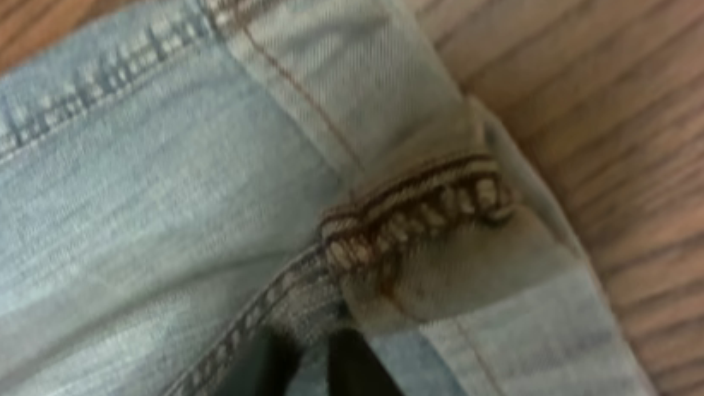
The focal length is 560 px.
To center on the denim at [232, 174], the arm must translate left.
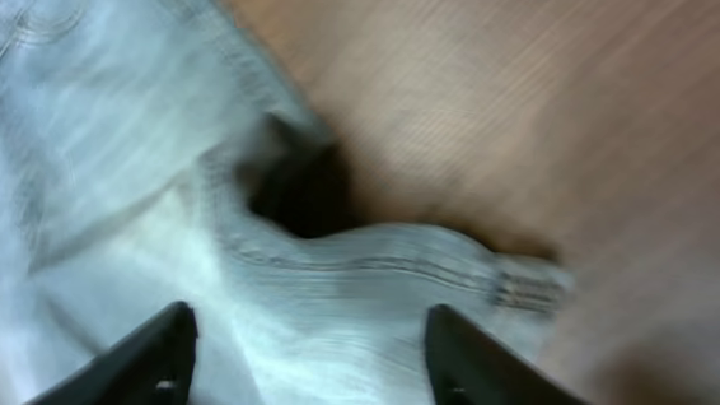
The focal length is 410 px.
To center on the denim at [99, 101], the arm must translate left.
